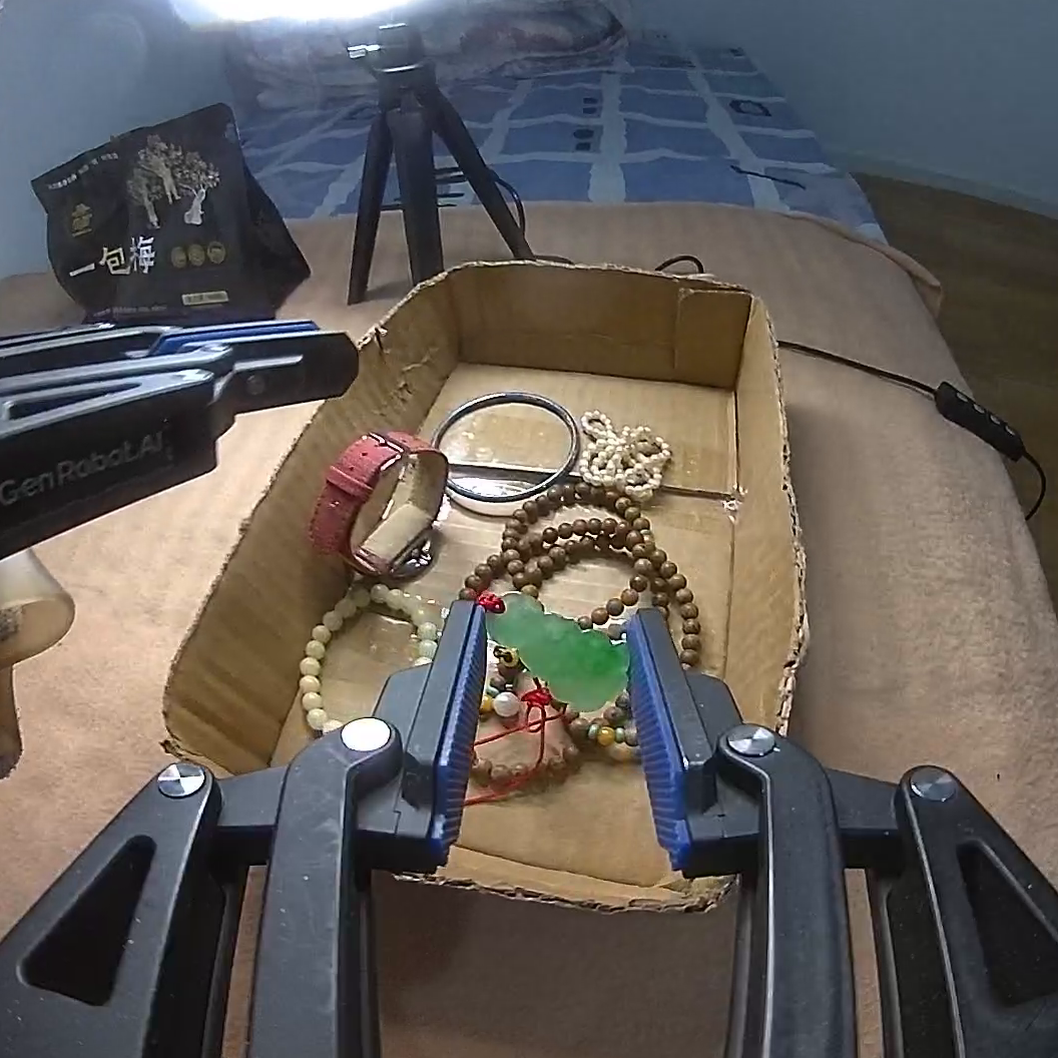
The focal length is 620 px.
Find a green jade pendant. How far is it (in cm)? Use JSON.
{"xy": [584, 665], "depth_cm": 12.2}
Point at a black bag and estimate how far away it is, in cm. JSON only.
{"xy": [161, 222], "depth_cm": 37.2}
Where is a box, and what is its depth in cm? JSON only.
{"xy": [673, 354], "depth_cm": 31.1}
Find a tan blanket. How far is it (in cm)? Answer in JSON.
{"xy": [935, 638], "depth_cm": 21.3}
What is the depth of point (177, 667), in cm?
15.7
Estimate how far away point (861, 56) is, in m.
1.163
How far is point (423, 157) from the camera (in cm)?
30.3
